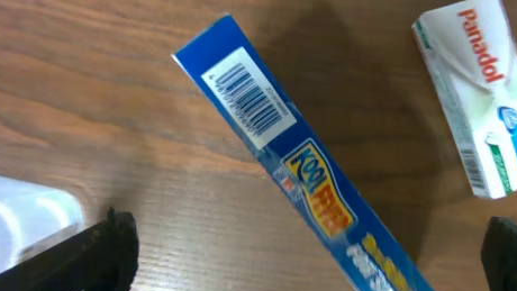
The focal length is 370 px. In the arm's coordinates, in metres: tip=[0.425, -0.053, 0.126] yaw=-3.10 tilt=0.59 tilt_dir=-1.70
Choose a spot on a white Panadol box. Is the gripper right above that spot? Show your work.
White Panadol box: at (491, 96)
Going straight down, the gripper lands at: (284, 198)
Error right in the picture ~ 0.121 m
Error up in the picture ~ 0.062 m
Picture right, in the arm's axes = (cos(yaw), sin(yaw)) = (cos(-3.10), sin(-3.10)) = (-0.999, -0.042)
Picture up, in the arm's axes = (-sin(yaw), cos(yaw)) = (0.042, -0.999)
Move = error right * picture right + error up * picture up = 0.121 * (-0.999, -0.042) + 0.062 * (0.042, -0.999) = (-0.118, -0.067) m
Target = tip + move = (0.425, -0.053) + (-0.118, -0.067) = (0.307, -0.120) m
Distance to move = sqrt((-0.118)**2 + (-0.067)**2) = 0.136 m
Lined up (within 0.02 m)? 0.136 >= 0.02, so no
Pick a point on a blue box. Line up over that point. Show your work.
Blue box: at (291, 180)
Going straight down, the gripper lands at: (284, 198)
Error right in the picture ~ -0.002 m
Error up in the picture ~ 0.015 m
Picture right, in the arm's axes = (cos(yaw), sin(yaw)) = (cos(-3.10), sin(-3.10)) = (-0.999, -0.042)
Picture up, in the arm's axes = (-sin(yaw), cos(yaw)) = (0.042, -0.999)
Move = error right * picture right + error up * picture up = -0.002 * (-0.999, -0.042) + 0.015 * (0.042, -0.999) = (0.003, -0.015) m
Target = tip + move = (0.425, -0.053) + (0.003, -0.015) = (0.428, -0.068) m
Distance to move = sqrt(0.003**2 + (-0.015)**2) = 0.015 m
Already lined up (within 0.02 m)? 0.015 < 0.02, so yes
